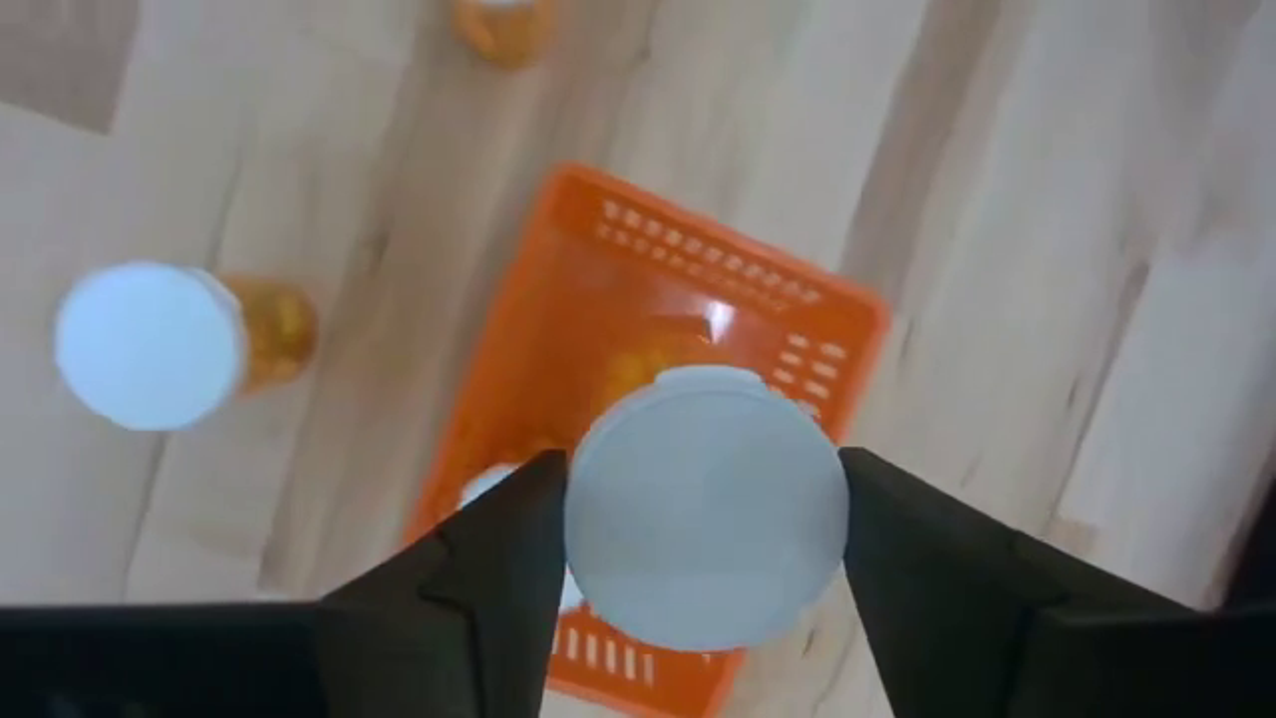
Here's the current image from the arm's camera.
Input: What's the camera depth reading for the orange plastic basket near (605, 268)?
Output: 24 cm.
